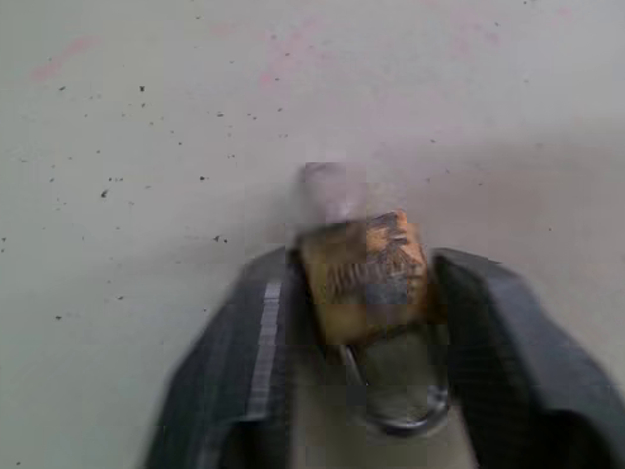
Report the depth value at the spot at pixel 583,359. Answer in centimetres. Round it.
around 6 centimetres
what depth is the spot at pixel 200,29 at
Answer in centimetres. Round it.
around 14 centimetres
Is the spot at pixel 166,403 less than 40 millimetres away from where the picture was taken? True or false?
false
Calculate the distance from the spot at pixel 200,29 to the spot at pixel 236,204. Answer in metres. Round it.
around 0.05 metres
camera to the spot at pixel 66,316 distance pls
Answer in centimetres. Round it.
around 11 centimetres
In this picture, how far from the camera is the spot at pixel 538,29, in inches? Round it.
around 5 inches
